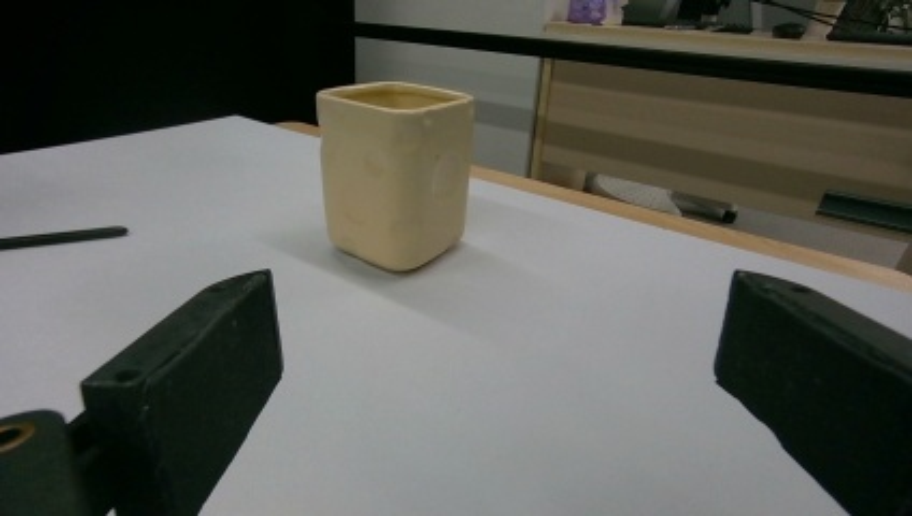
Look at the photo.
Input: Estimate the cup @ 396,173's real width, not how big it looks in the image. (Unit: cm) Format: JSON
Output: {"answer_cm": 9.5}
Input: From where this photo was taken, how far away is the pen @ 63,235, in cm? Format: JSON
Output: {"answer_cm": 33.0}
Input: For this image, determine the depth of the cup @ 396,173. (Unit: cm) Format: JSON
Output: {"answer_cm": 27.3}
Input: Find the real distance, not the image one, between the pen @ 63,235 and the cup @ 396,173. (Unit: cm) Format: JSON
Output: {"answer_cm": 25.4}
